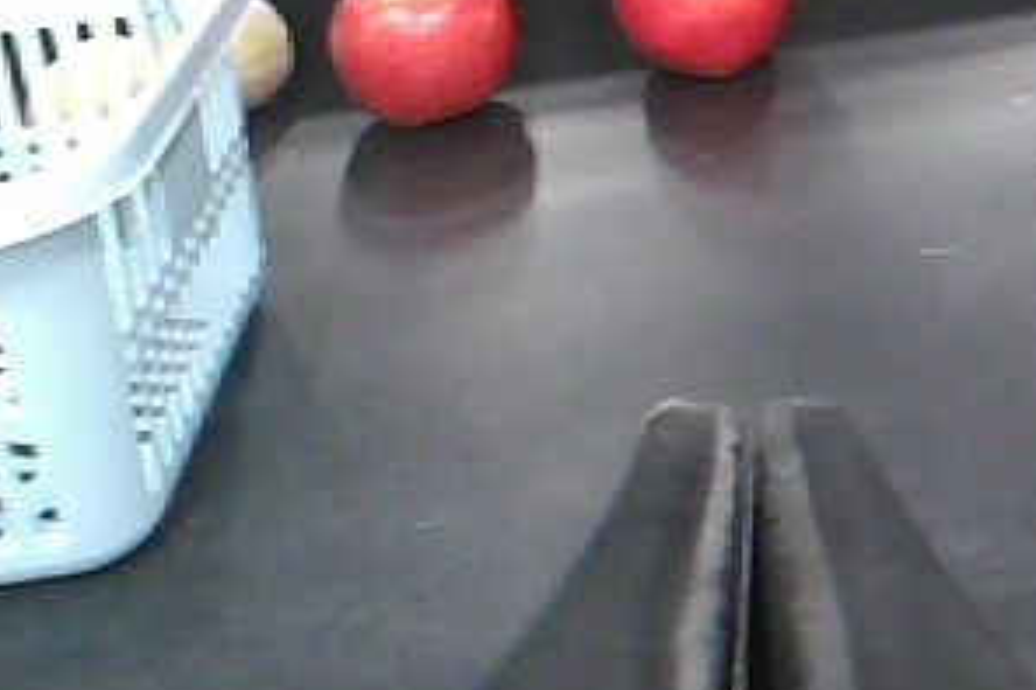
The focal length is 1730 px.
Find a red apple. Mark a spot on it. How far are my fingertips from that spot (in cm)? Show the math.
Where the fingertips would meet: pixel (742, 538), depth ≈ 12.0 cm
Red apple: pixel (421, 29), depth ≈ 91.8 cm
Forward = object depth - fingertip depth = 91.8 - 12.0 = 79.8 cm
Right of the fingertips ≈ -16.9 cm
Down from the fingertips ≈ -7.1 cm
Total distance = √(forward² + right² + down²) = √(79.8² + (-16.9)² + (-7.1)²) = 81.9 cm
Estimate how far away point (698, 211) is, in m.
0.815
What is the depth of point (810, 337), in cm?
69.1
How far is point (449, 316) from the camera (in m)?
0.744
